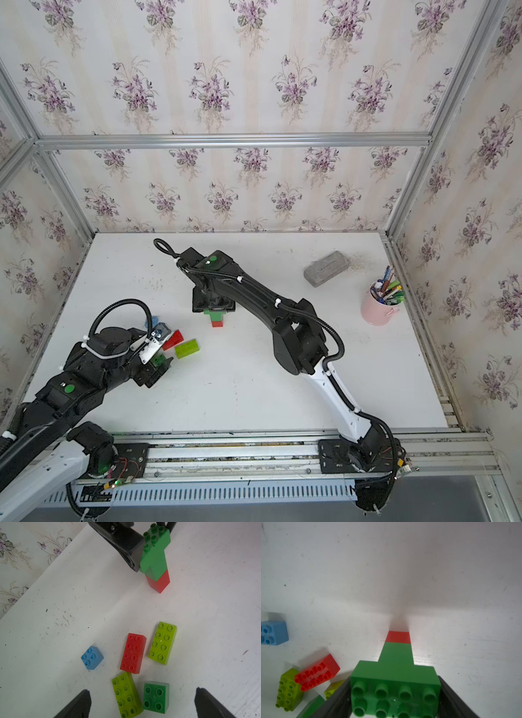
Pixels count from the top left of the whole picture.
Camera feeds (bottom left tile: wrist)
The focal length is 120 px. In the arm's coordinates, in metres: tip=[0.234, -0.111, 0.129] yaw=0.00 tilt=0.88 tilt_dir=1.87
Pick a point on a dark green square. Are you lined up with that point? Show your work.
Dark green square: at (156, 696)
Where the gripper would land if lowered straight down: (165, 686)
Offset right in the picture ≈ -0.014 m
Offset up in the picture ≈ -0.012 m
Picture right, in the arm's axes = (cos(yaw), sin(yaw)) = (cos(0.00), sin(0.00)) = (1.000, 0.000)
Picture up, in the arm's axes = (-sin(yaw), cos(yaw)) = (0.000, 1.000)
Move = offset right × picture right + offset up × picture up = -0.014 × (1.000, 0.000) + (-0.012) × (0.000, 1.000) = (-0.014, -0.012) m
Goal = tip + move = (0.234, -0.111) + (-0.014, -0.012) = (0.220, -0.123) m
Distance to move = √((-0.014)² + (-0.012)²) = 0.018 m
Lined up (within 0.02 m)? 0.018 < 0.02, so yes
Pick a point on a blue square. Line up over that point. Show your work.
Blue square: at (91, 657)
Where the gripper would land if lowered straight down: (165, 686)
Offset right in the picture ≈ -0.146 m
Offset up in the picture ≈ 0.045 m
Picture right, in the arm's axes = (cos(yaw), sin(yaw)) = (cos(0.00), sin(0.00)) = (1.000, 0.000)
Picture up, in the arm's axes = (-sin(yaw), cos(yaw)) = (0.000, 1.000)
Move = offset right × picture right + offset up × picture up = -0.146 × (1.000, 0.000) + 0.045 × (0.000, 1.000) = (-0.146, 0.045) m
Goal = tip + move = (0.234, -0.111) + (-0.146, 0.045) = (0.088, -0.066) m
Distance to move = √((-0.146)² + 0.045²) = 0.153 m
Lined up before moving (within 0.02 m)? 0.153 ≥ 0.02, so no
